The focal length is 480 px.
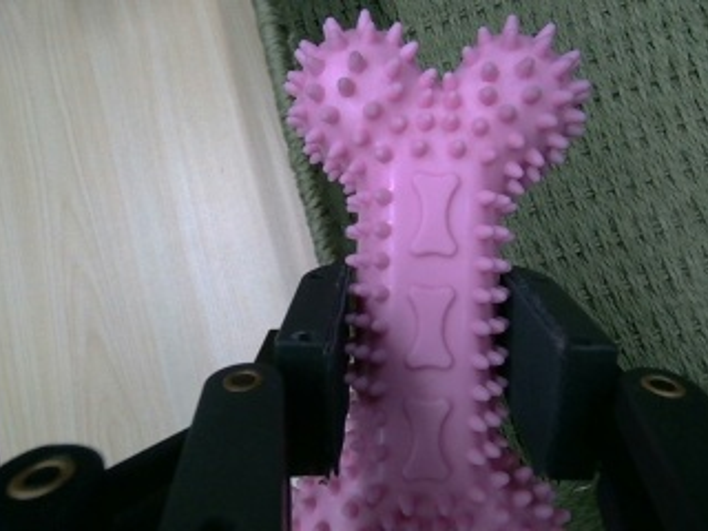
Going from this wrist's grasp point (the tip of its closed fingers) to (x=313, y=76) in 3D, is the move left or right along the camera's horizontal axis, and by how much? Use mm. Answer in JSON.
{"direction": "left", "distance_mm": 21}

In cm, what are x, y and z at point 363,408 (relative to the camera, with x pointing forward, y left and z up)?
(8.0, -0.2, -2.4)

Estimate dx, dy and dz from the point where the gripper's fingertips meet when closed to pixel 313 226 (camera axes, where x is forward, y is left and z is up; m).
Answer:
(0.035, 0.026, 0.018)

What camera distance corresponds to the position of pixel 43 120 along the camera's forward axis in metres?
0.317

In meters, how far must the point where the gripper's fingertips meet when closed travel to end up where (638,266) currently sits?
0.184

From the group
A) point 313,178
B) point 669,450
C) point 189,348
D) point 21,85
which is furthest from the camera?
point 21,85

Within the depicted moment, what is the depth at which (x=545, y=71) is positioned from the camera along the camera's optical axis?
0.259 ft

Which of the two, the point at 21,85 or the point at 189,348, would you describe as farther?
the point at 21,85

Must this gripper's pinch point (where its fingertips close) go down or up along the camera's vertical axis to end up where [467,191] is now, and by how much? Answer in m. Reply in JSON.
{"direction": "up", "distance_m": 0.019}

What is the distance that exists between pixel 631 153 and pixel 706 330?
9.8 cm

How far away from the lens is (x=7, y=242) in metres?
0.306

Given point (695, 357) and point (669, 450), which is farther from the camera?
point (695, 357)

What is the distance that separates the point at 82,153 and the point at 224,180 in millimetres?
97

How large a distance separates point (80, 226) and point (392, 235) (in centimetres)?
28.1

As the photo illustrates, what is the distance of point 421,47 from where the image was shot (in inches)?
10.91

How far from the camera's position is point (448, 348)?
0.250ft

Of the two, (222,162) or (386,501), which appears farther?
(222,162)

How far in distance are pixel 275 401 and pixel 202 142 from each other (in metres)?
0.265

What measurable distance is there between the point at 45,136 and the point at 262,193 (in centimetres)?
15.3

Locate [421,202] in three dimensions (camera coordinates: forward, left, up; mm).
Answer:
(78, -11, 10)

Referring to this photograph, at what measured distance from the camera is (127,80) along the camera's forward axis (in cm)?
31.2

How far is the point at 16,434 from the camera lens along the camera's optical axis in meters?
0.284

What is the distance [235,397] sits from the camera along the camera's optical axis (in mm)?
62

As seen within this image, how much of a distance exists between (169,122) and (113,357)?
0.475ft

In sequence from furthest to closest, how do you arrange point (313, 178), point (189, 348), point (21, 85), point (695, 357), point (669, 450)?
point (21, 85) > point (189, 348) > point (695, 357) > point (313, 178) > point (669, 450)

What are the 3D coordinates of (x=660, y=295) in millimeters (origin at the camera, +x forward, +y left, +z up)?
(235, -155, -15)

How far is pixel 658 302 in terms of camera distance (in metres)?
0.235
